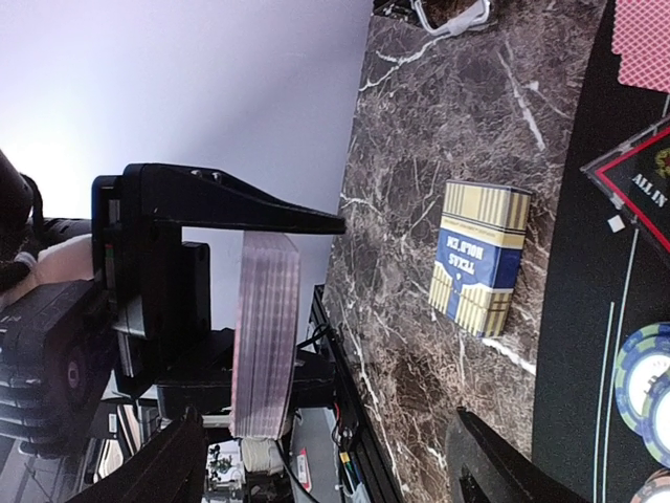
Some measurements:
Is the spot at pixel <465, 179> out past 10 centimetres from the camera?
yes
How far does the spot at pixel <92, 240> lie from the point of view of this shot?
12.6 centimetres
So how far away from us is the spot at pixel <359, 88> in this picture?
48.1 centimetres
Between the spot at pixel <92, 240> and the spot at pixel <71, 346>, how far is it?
6.8 centimetres
